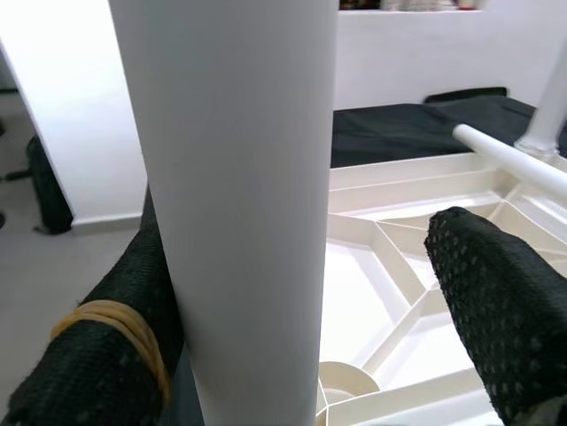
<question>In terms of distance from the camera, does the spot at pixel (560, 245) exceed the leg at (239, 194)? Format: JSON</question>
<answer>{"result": true}</answer>
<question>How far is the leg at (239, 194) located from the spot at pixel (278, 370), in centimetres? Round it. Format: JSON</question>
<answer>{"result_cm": 4}</answer>
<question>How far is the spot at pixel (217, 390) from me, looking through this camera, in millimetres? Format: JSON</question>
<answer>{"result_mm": 79}</answer>
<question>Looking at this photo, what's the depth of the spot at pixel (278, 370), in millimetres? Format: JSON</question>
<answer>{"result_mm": 78}</answer>
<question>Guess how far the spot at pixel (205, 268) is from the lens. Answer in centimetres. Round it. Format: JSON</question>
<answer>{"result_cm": 6}</answer>
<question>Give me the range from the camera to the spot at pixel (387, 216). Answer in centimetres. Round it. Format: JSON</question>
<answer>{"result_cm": 41}</answer>
